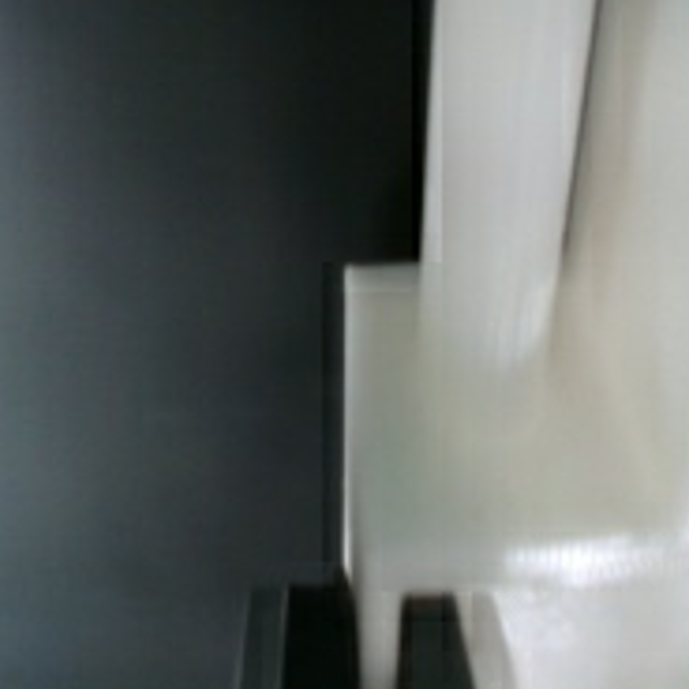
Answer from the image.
Prompt: Estimate how far pixel <125, 263> lies from pixel <20, 282> in the physical scene. Report lengths in m.
Response: 0.017

Prompt: Need depth of pixel <140, 185> from the camera. Report lengths in m.
Response: 0.088

Prompt: How far from pixel <140, 185> is pixel <9, 174>, in m?
Response: 0.019

Prompt: what is distance of pixel <395, 140> to the camera
Report lengths in m.
Response: 0.092

Prompt: How far back from the lens is pixel <125, 263>, in m?
Response: 0.093

Prompt: What is the true 3D distance from pixel <308, 24> to pixel <237, 106>, in m?
Response: 0.012

Prompt: Camera-to-pixel <9, 174> range, in m?
Response: 0.087

